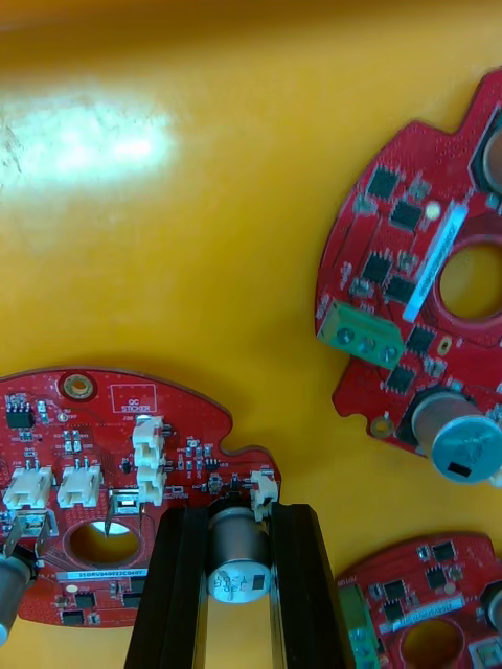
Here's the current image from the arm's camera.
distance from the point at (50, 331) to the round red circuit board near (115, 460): 3.5 centimetres
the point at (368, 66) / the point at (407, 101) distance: 1.2 centimetres
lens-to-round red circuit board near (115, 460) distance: 9.9 centimetres
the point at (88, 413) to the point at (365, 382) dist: 6.7 centimetres
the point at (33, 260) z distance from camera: 9.3 centimetres
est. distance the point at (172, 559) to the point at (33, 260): 7.2 centimetres
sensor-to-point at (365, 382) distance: 10.3 centimetres
